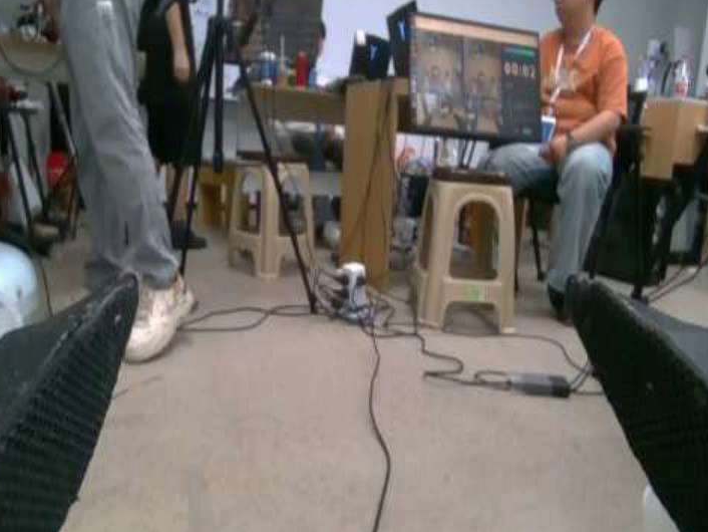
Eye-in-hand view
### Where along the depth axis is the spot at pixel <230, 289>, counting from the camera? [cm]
179.7 cm

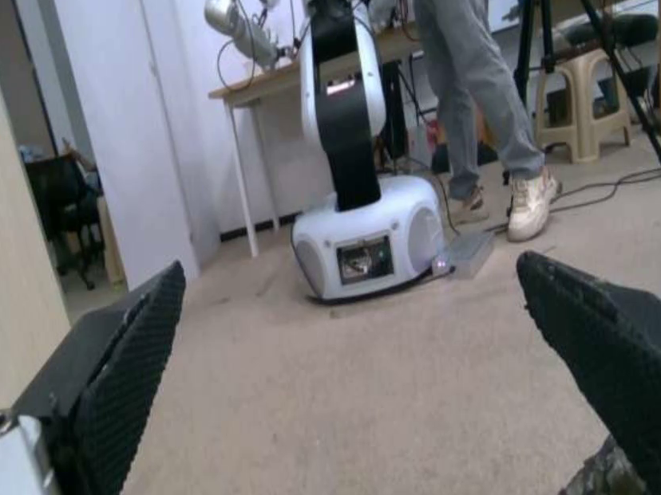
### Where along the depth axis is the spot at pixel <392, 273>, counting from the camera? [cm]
108.1 cm

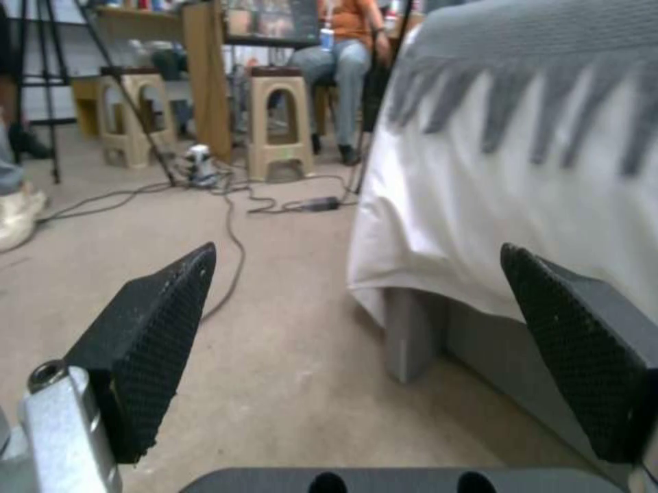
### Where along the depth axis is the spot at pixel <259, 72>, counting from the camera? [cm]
165.5 cm

